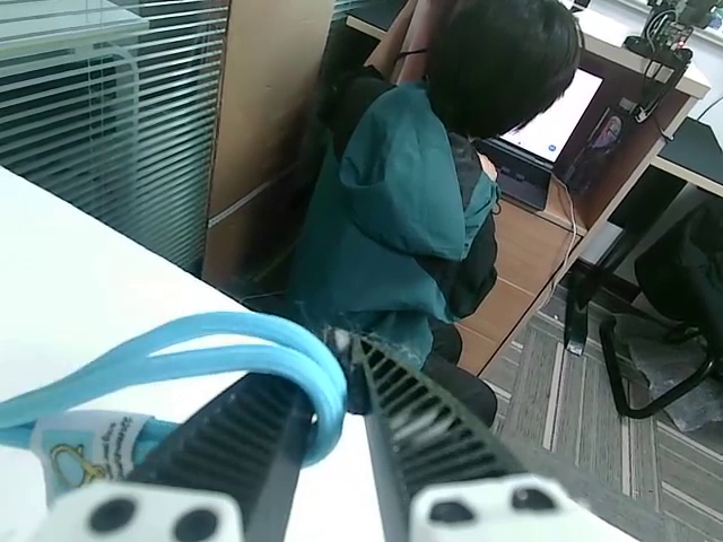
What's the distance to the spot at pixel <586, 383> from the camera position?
189 centimeters
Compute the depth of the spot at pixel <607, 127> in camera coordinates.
141 centimeters
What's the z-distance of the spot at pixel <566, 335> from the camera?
202 centimeters
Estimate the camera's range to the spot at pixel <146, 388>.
41 centimeters
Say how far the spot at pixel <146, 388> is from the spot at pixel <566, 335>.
188 centimeters
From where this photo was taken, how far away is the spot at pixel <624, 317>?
224 centimeters
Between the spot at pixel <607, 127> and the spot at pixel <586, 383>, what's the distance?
96 centimeters
